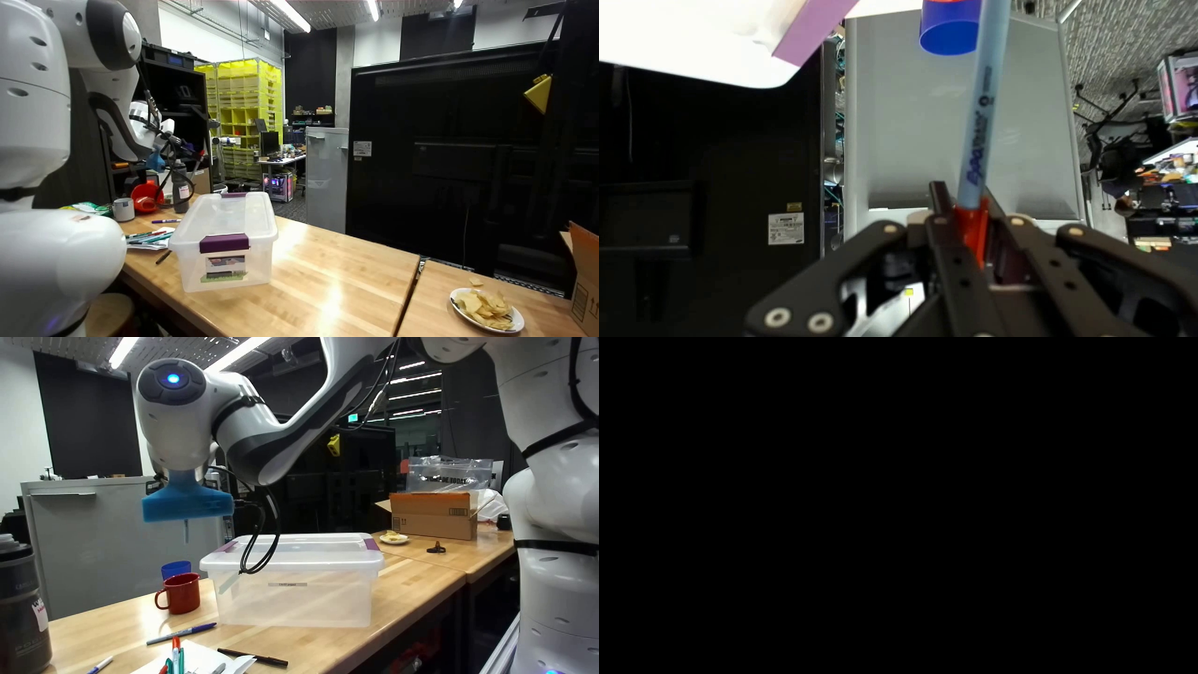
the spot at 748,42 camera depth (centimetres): 27.6
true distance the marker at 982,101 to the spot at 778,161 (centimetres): 75.8
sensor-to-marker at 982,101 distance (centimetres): 12.5
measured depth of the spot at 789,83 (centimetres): 84.1
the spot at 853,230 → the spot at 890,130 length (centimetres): 36.2
